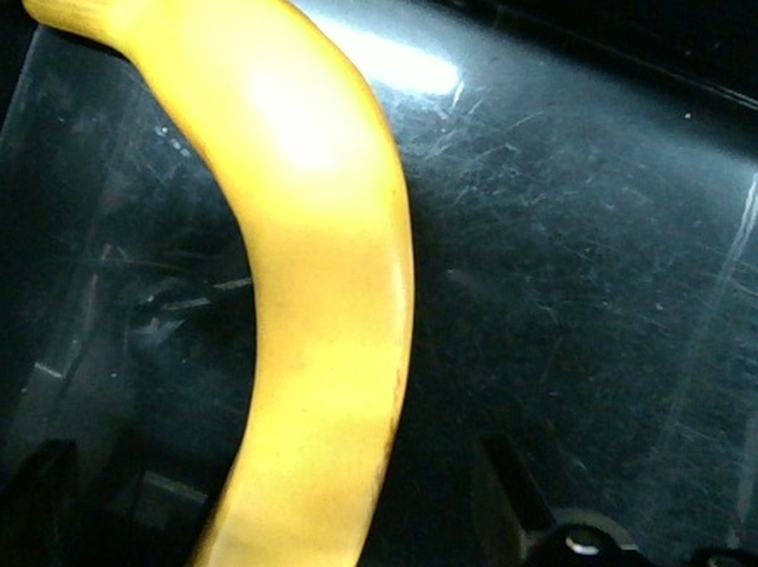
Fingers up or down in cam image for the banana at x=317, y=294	Up.
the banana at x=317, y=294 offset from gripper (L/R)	Right: 0.009 m.
